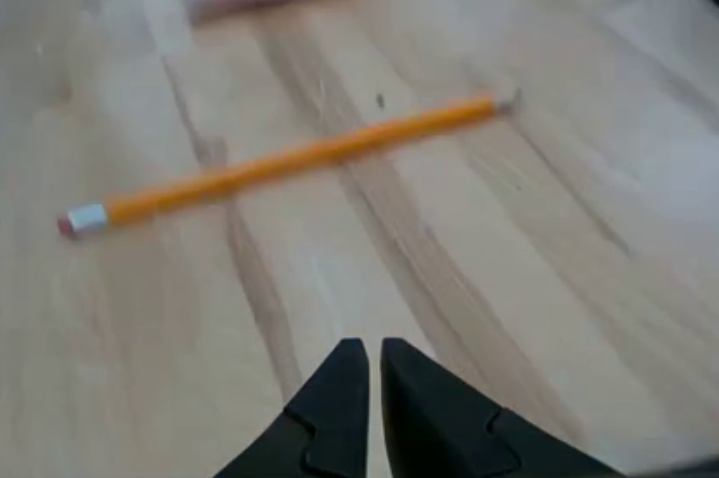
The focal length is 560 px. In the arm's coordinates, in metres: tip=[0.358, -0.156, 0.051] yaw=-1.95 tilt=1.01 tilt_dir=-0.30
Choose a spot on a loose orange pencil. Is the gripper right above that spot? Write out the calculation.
Loose orange pencil: pixel (295, 160)
Going straight down, the gripper lands at: (377, 453)
Error right in the image ≈ -0.025 m
Error up in the image ≈ 0.114 m
Image right, in the arm's axes = (cos(yaw), sin(yaw)) = (cos(-1.95), sin(-1.95)) = (-0.370, -0.929)
Image up, in the arm's axes = (-sin(yaw), cos(yaw)) = (0.929, -0.370)
Move = error right × image right + error up × image up = -0.025 × (-0.370, -0.929) + 0.114 × (0.929, -0.370) = (0.115, -0.019) m
New position = tip + move = (0.358, -0.156) + (0.115, -0.019) = (0.473, -0.175) m
Length of the move = √(0.115² + (-0.019)²) = 0.117 m
Lined up (within 0.02 m)? 0.117 ≥ 0.02, so no
